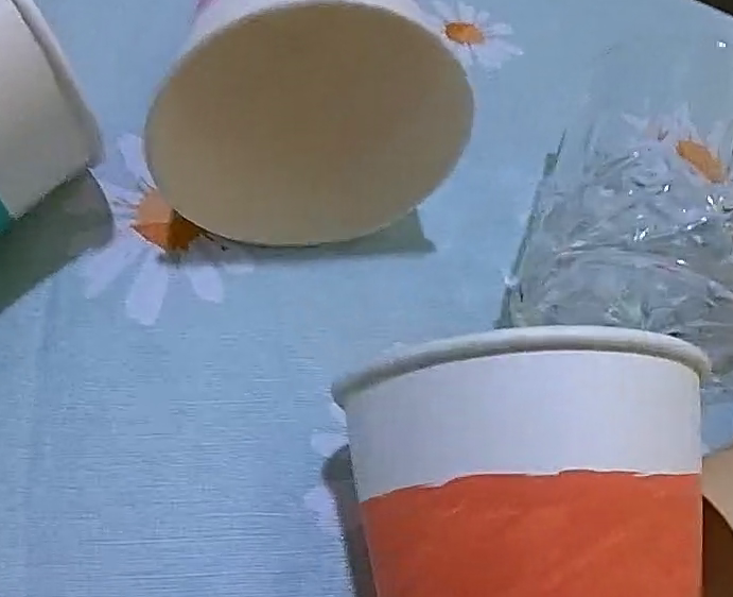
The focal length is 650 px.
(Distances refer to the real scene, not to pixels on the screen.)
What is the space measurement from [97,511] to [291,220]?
8.4 centimetres

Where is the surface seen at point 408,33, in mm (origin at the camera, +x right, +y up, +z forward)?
(6, 54, 126)

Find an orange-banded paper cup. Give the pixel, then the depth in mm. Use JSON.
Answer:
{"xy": [537, 585], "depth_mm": 88}

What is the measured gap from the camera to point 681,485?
0.096 metres

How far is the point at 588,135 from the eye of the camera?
0.153 meters

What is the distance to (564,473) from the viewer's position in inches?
3.57

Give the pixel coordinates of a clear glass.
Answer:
[658, 224]

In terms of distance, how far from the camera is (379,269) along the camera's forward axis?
0.178m

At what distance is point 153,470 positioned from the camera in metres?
0.143

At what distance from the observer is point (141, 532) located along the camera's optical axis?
136 millimetres

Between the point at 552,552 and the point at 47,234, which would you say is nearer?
the point at 552,552

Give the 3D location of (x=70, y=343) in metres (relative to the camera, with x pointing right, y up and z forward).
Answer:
(-0.075, -0.007, 0.154)

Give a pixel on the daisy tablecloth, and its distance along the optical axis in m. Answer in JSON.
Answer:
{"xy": [33, 459], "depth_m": 0.139}

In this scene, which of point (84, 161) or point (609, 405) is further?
point (84, 161)

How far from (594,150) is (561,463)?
8.5 centimetres

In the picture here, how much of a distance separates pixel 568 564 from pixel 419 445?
0.029 meters

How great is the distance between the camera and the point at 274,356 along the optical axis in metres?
0.161

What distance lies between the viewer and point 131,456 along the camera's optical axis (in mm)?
144

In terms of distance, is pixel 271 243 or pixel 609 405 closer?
pixel 609 405

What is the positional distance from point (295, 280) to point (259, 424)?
0.039 m
